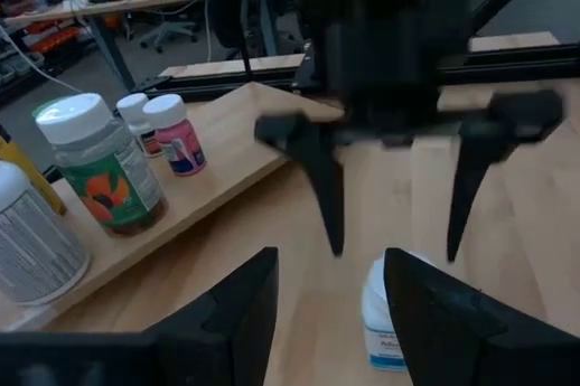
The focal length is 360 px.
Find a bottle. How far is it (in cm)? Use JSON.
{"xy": [7, 235], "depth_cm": 24.2}
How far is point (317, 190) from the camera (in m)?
0.24
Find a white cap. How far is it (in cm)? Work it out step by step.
Pixel: (74, 116)
Edge pixels: (44, 133), (104, 103)
Span in pixels = sqrt((104 - 44)^2 + (133 - 103)^2) = 67 px
True span ≈ 4.6 cm
Distance from the camera = focal length * true span / span in pixels = 360 * 4.6 / 67 = 24.7 cm
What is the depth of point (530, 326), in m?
0.06
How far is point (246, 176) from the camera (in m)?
0.37
